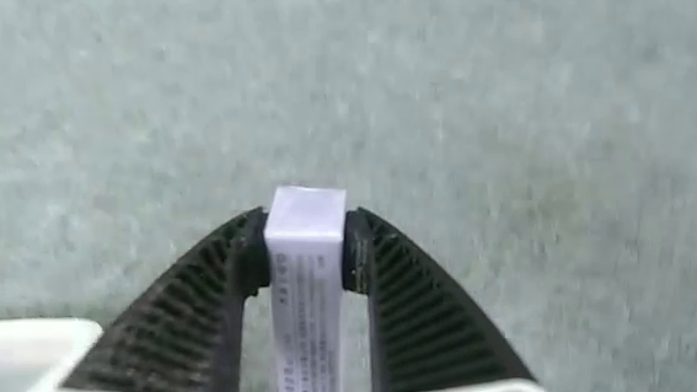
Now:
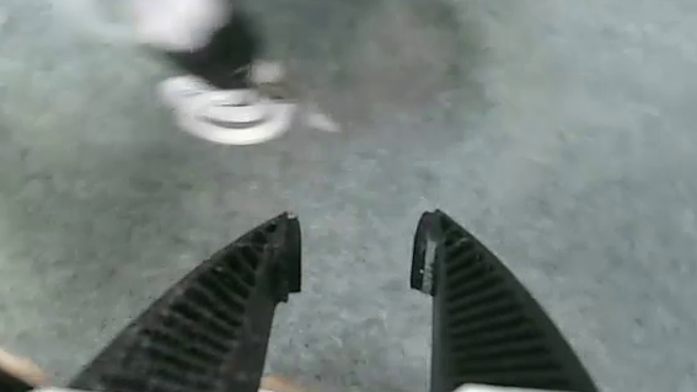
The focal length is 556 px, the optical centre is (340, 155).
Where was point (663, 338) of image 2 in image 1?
out of view
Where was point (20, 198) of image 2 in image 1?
out of view
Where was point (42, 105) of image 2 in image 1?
out of view
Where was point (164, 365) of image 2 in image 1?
on the gripper
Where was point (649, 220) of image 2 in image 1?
out of view
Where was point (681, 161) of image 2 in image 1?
out of view
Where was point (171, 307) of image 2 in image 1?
on the gripper
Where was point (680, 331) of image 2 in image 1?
out of view
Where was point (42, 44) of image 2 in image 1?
out of view
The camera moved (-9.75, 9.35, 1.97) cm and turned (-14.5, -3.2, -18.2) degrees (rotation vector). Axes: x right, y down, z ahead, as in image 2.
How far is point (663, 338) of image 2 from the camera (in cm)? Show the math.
Same point in image 1: out of view, so can't triangulate
Estimated depth ≈ 27.3 cm
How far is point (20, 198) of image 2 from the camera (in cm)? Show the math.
Same point in image 1: out of view, so can't triangulate
Estimated depth ≈ 24.9 cm
